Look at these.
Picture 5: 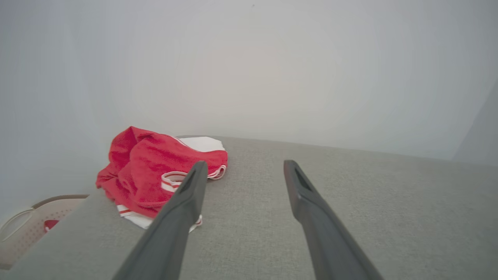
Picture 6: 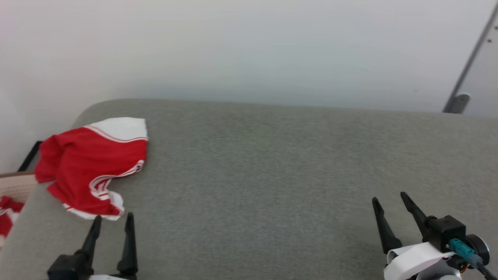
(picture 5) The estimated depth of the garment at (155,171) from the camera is 0.284 m.
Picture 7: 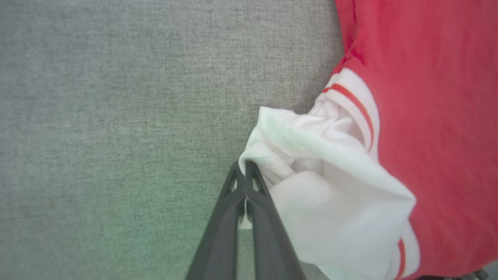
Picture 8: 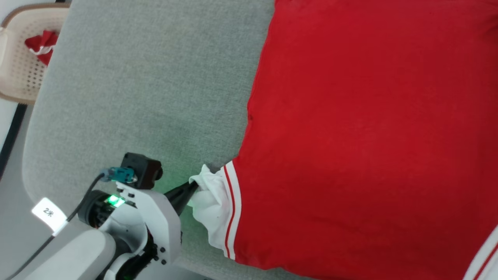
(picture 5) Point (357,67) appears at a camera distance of 0.505 m.
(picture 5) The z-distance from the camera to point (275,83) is 0.541 m.
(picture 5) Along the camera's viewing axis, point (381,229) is 0.242 m out.
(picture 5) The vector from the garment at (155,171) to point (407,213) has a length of 0.369 m.
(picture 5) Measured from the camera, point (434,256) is 0.208 m away.
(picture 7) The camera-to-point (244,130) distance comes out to 0.105 m.
